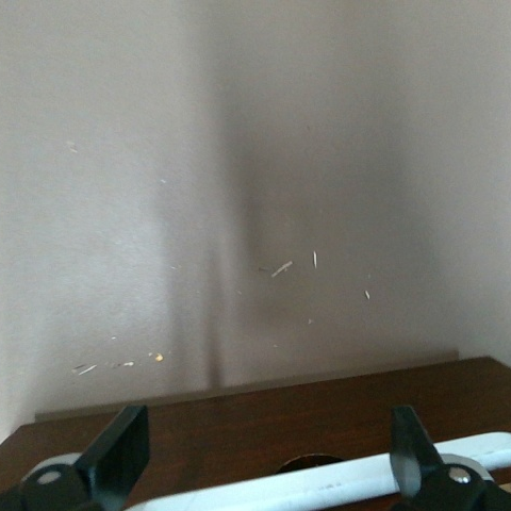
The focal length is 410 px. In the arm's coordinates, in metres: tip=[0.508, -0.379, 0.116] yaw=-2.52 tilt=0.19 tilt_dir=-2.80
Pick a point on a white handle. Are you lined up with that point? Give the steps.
White handle: pixel (357, 480)
Going straight down, the gripper lands at: (247, 327)
Error right in the picture ~ 0.030 m
Error up in the picture ~ -0.019 m
Picture right, in the arm's axes = (cos(yaw), sin(yaw)) = (cos(-2.52), sin(-2.52)) = (-0.813, -0.582)
Picture up, in the arm's axes = (-sin(yaw), cos(yaw)) = (0.582, -0.813)
Move = error right * picture right + error up * picture up = 0.030 * (-0.813, -0.582) + (-0.019) * (0.582, -0.813) = (-0.035, -0.002) m
Goal = tip + move = (0.508, -0.379) + (-0.035, -0.002) = (0.473, -0.381) m
Length of the move = sqrt((-0.035)**2 + (-0.002)**2) = 0.035 m
Lined up (within 0.02 m)? 0.035 >= 0.02, so no
